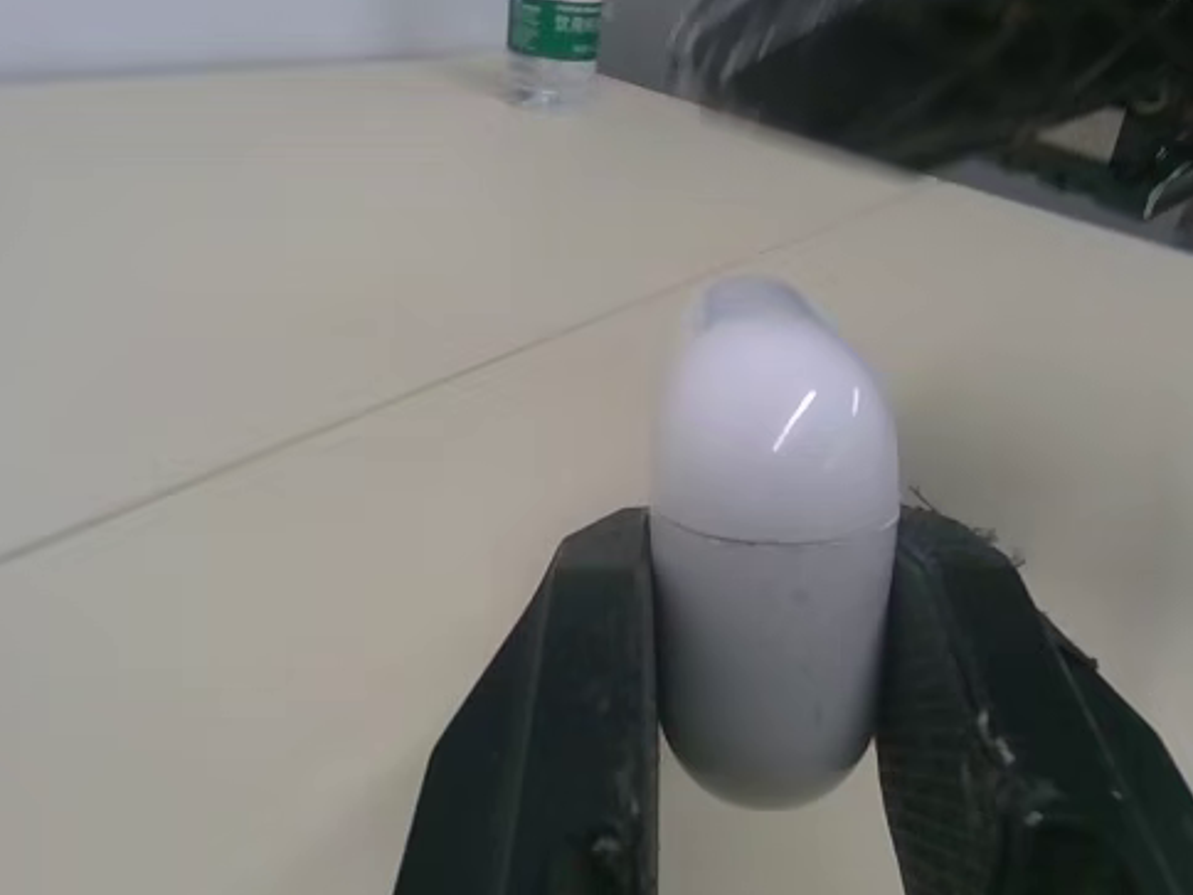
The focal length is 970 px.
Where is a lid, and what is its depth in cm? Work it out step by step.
Position in the image: (772, 420)
Edges: (661, 410), (888, 410)
Size in the image = 888 - 661 = 227 px
Real size ~ 1.8 cm
Depth = focal length * real size / size in the image = 970 * 1.8 / 227 = 7.7 cm
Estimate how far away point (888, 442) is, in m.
0.077
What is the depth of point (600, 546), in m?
0.080
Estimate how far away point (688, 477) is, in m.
0.076
